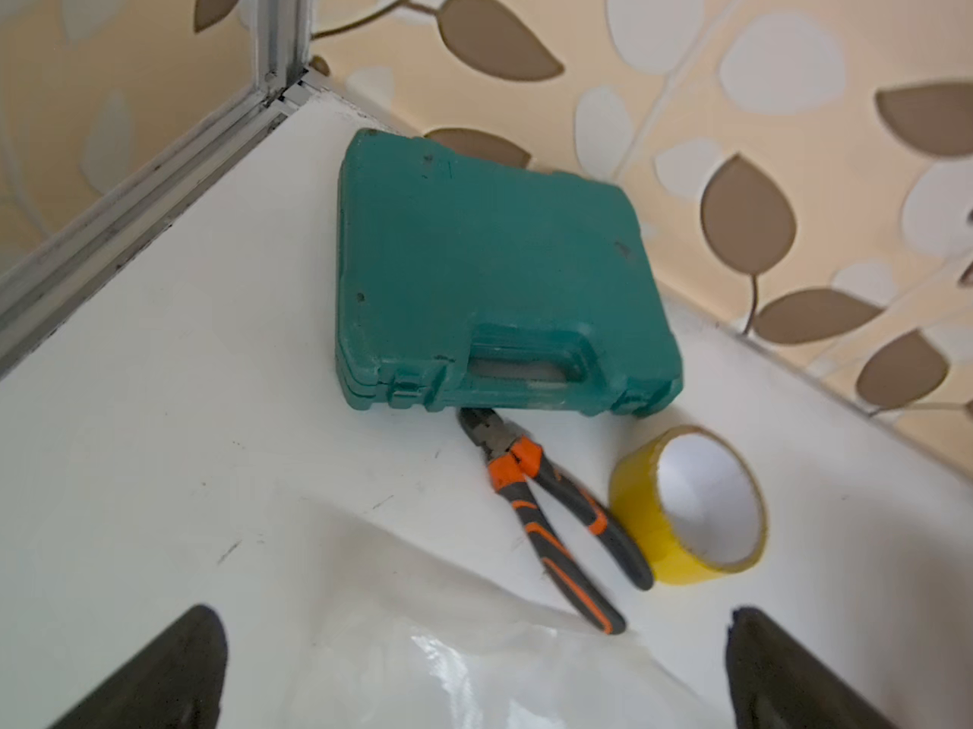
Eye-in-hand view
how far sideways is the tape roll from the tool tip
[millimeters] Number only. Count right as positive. 149
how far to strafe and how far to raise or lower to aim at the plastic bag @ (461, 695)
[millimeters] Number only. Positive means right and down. -9, 180
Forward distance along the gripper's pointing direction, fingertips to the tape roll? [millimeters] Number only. 210
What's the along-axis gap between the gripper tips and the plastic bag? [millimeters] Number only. 95
